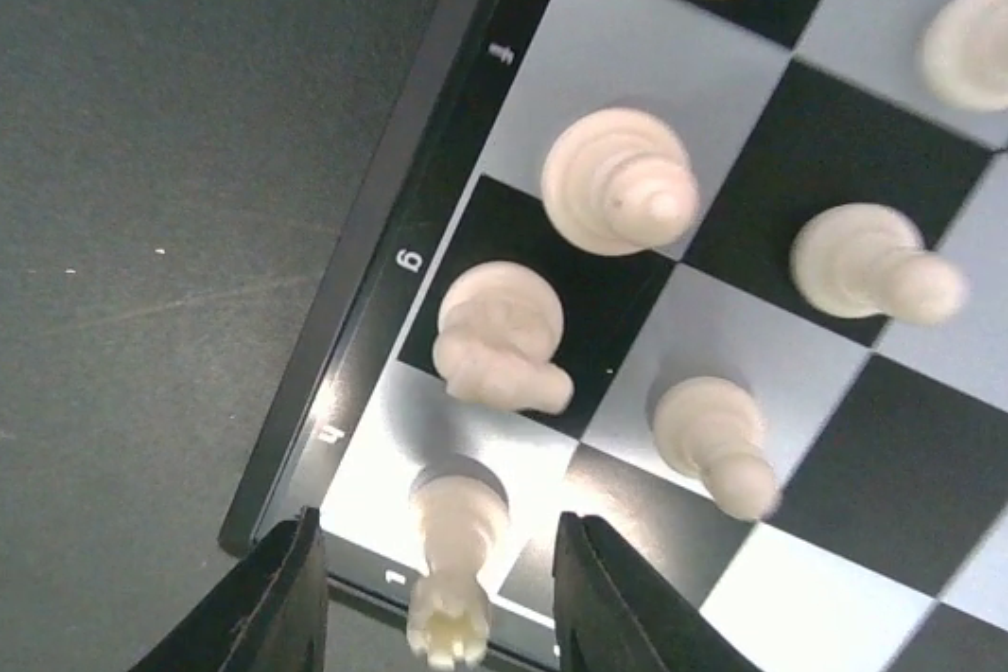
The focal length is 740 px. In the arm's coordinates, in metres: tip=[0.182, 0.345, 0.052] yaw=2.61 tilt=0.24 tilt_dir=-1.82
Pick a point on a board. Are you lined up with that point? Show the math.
Board: at (876, 595)
Where the gripper would land: (446, 496)
Offset right in the image ≈ 0.069 m
Offset up in the image ≈ -0.019 m
Image right, in the arm's axes = (cos(yaw), sin(yaw)) = (cos(2.61), sin(2.61)) = (-0.862, 0.507)
Image up, in the arm's axes = (-sin(yaw), cos(yaw)) = (-0.507, -0.862)
Move = offset right × image right + offset up × image up = 0.069 × (-0.862, 0.507) + (-0.019) × (-0.507, -0.862) = (-0.050, 0.051) m
Goal = tip + move = (0.182, 0.345) + (-0.050, 0.051) = (0.132, 0.396) m
Length of the move = √((-0.050)² + 0.051²) = 0.071 m
Lined up (within 0.02 m)? 0.071 ≥ 0.02, so no
